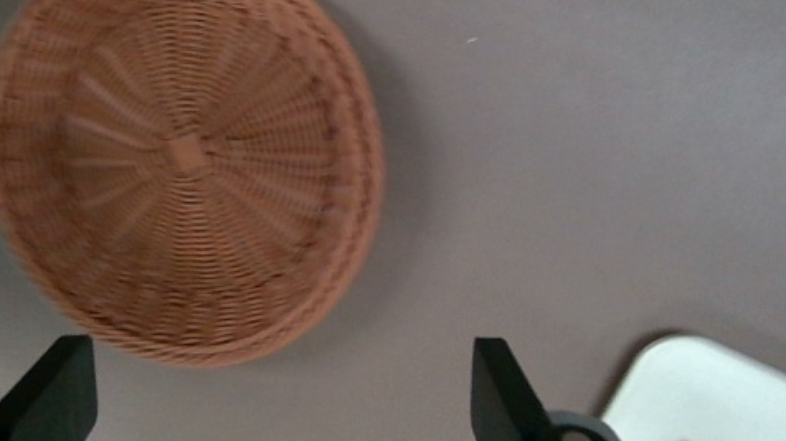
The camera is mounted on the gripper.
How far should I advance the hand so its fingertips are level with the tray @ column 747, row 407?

23.3 cm

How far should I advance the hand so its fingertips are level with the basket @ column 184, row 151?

31.3 cm

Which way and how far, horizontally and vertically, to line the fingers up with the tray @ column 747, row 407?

Right: 28.6 cm / down: 16.6 cm

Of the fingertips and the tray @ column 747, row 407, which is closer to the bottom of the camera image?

The tray @ column 747, row 407

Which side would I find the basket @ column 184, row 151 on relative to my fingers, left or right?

Left

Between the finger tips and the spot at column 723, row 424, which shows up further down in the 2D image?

The spot at column 723, row 424

